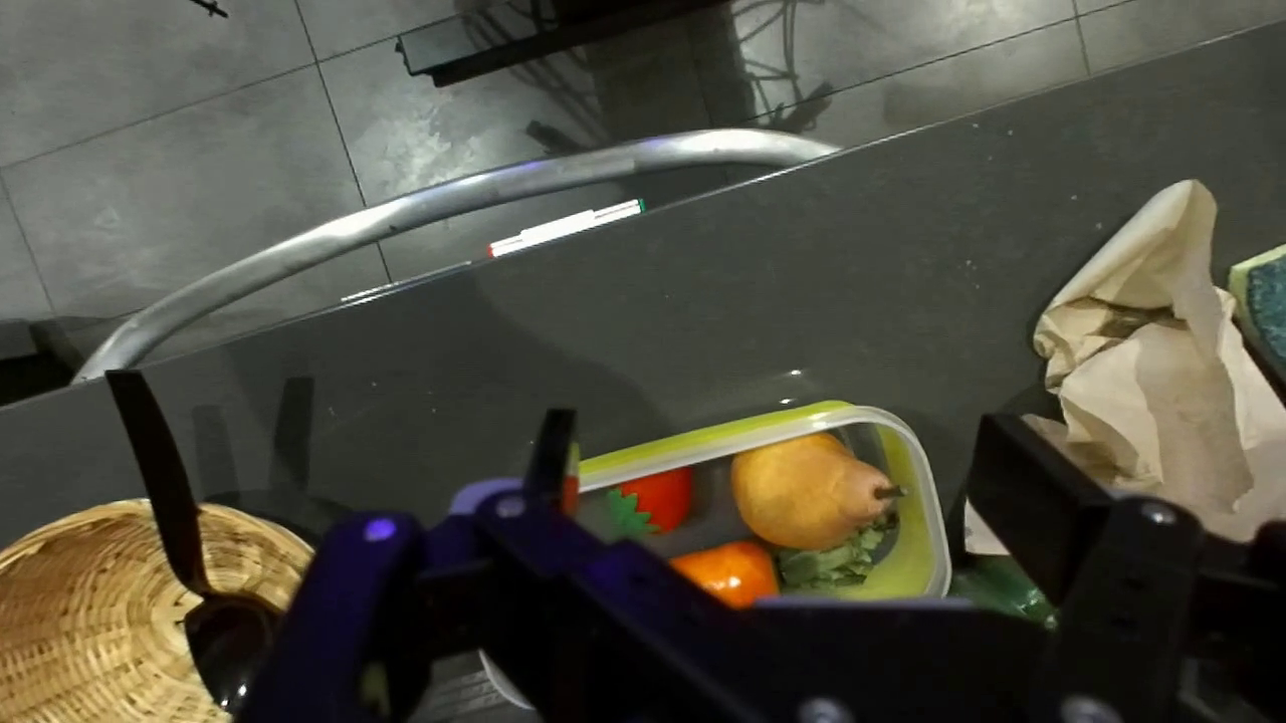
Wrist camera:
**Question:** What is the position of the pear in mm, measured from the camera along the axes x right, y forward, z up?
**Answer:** (74, 336, -56)

